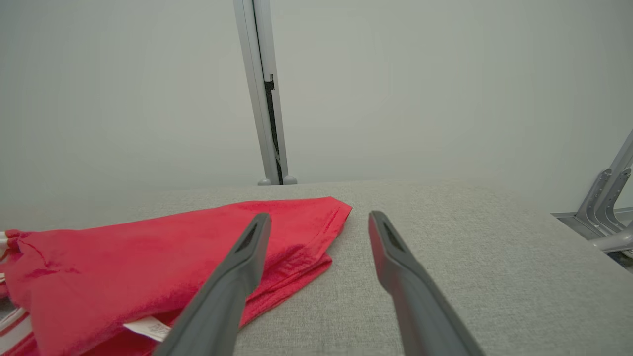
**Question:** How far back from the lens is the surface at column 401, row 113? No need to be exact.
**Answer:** Approximately 24 inches.

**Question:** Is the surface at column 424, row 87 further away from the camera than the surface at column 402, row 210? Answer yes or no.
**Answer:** Yes.

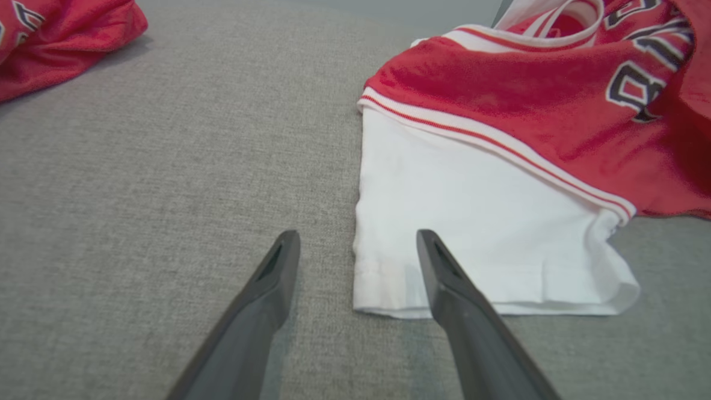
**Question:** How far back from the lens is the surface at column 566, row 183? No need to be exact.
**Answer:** Approximately 7 inches.

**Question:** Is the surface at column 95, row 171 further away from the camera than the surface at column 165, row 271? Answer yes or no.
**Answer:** Yes.

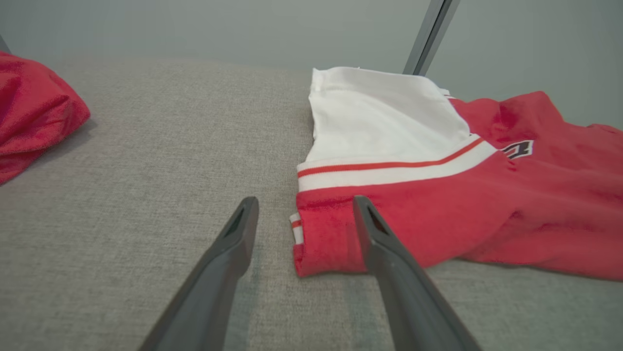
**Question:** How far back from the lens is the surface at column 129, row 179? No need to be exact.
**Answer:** Approximately 6 inches.

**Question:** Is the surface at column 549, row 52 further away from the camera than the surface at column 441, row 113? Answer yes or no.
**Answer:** Yes.

